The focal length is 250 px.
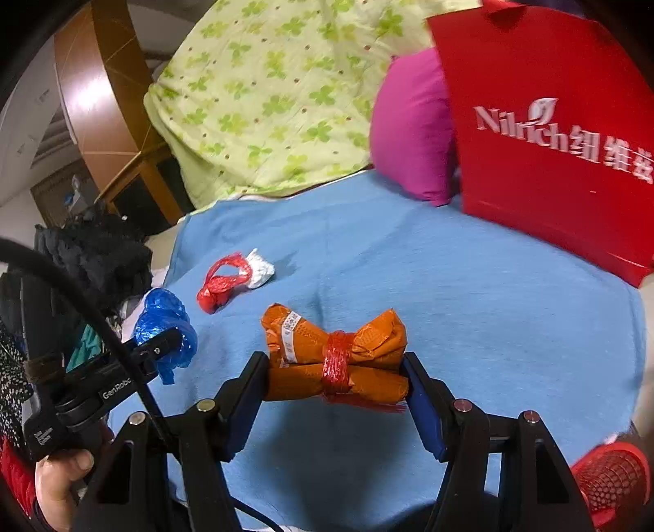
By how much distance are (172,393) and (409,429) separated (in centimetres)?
33.7

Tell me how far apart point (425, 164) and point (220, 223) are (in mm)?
579

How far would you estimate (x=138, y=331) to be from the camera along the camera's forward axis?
0.620ft

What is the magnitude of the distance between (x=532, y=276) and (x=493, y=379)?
15.3 centimetres

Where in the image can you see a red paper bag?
(552, 135)

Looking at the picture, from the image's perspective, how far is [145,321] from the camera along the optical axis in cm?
19.6

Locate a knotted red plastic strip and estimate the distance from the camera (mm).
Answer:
(223, 282), 399 mm

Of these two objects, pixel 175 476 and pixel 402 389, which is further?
pixel 175 476

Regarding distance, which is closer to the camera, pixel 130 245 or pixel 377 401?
pixel 377 401

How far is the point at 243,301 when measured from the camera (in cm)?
40.8

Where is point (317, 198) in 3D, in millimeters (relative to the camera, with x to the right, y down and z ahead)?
(-37, -248, 658)

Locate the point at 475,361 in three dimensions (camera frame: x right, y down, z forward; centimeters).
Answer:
(13.8, 6.9, 20.6)

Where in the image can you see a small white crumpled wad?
[260,268]

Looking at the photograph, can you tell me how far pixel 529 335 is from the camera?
19.8cm

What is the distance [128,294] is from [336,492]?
819mm

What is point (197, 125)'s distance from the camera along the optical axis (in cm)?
79.9

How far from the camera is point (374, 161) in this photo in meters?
0.617

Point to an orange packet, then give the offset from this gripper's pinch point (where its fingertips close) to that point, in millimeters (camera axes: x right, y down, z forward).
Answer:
(371,341), offset (16, -15, -26)

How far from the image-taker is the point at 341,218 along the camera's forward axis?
19.34 inches

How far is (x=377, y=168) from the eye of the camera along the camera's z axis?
2.048 ft

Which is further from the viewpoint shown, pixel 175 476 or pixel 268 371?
pixel 175 476
